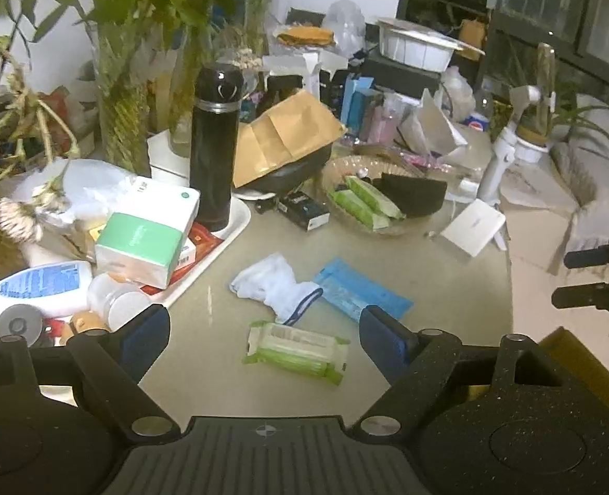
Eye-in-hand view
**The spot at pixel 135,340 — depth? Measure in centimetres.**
around 10.5 cm

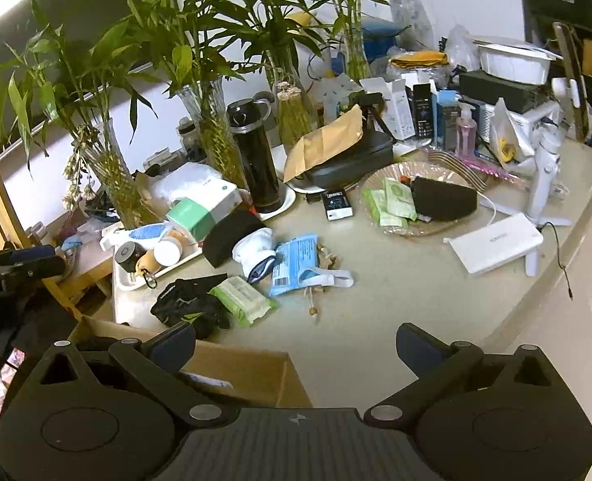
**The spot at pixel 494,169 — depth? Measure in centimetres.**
around 53.7 cm

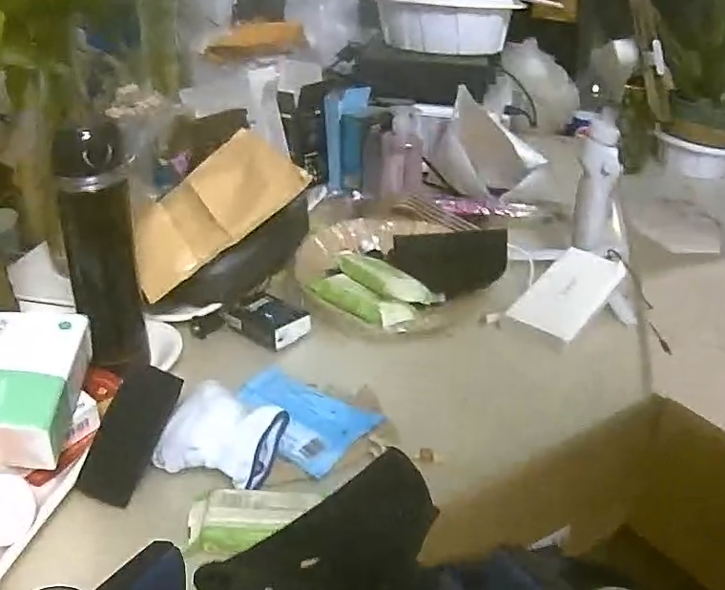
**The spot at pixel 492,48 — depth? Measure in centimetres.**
around 104.0 cm

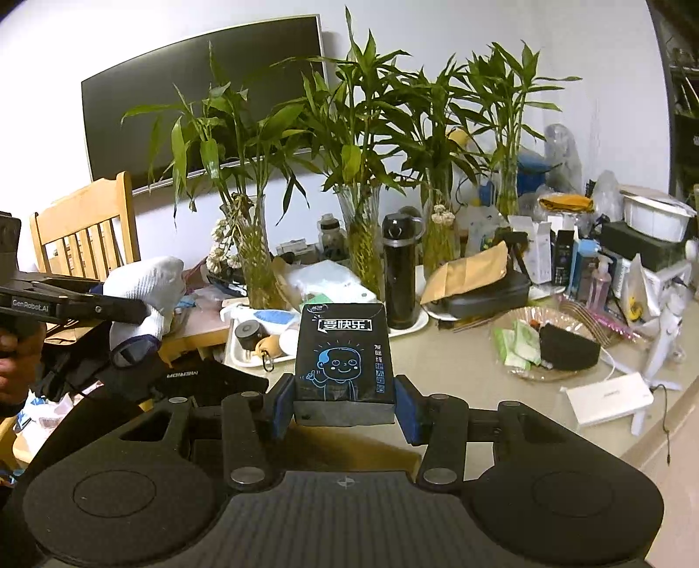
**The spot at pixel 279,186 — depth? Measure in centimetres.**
around 113.5 cm

